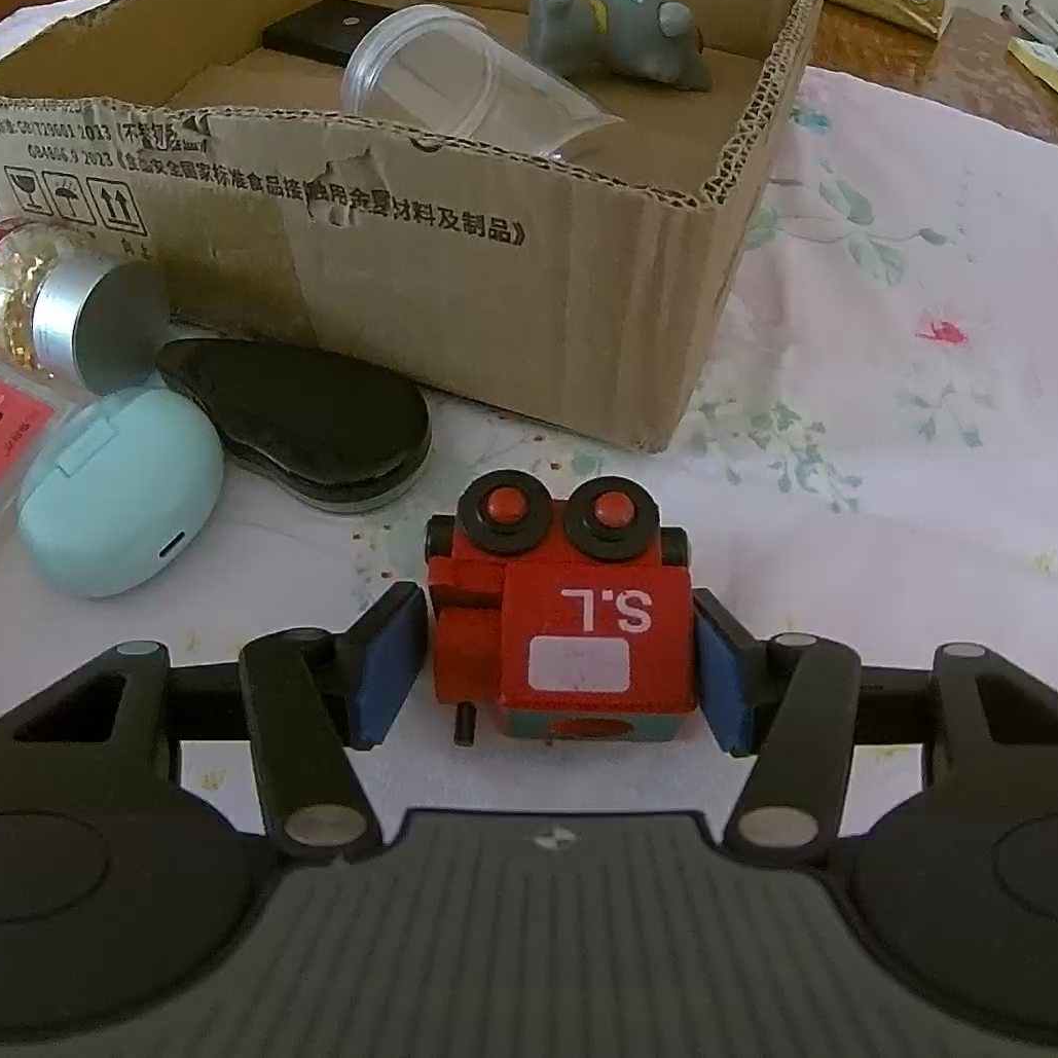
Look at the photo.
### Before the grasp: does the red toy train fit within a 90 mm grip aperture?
yes

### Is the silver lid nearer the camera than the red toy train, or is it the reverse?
the red toy train

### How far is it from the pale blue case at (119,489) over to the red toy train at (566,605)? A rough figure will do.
109 mm

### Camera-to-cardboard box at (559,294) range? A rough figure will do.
155 mm

